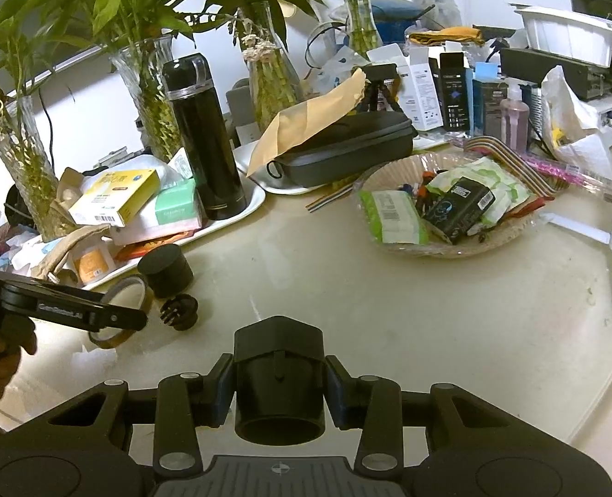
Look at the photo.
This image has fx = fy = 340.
Checking: how far is the spot at pixel (x=439, y=180) from my camera right now?
(1) 61.2 cm (2) 128.2 cm (3) 42.3 cm (4) 88.6 cm

3

Checking: how far is the spot at pixel (x=317, y=135) from my camera right now?
(1) 47.1 cm (2) 80.1 cm

1

Checking: how far is the spot at pixel (x=168, y=188) from my camera right now?
(1) 47.4 cm (2) 10.2 cm (3) 22.0 cm (4) 102.0 cm

1

Checking: how far is the spot at pixel (x=31, y=220) from my camera right now?
(1) 107.3 cm (2) 64.3 cm

2

Checking: how far is the spot at pixel (x=81, y=58) from my camera right now?
(1) 72.1 cm (2) 35.8 cm

1

Checking: how far is the spot at pixel (x=45, y=405) from my camera right now?
(1) 45.9 cm (2) 26.0 cm (3) 8.3 cm (4) 14.7 cm

2

Let me check the distance from the spot at pixel (x=439, y=180) to the spot at pixel (x=45, y=405).
(1) 84.8 cm (2) 207.8 cm (3) 132.8 cm (4) 54.2 cm

4

Please report the distance between the lens and the spot at pixel (x=155, y=40).
(1) 42.7 cm (2) 20.5 cm

1

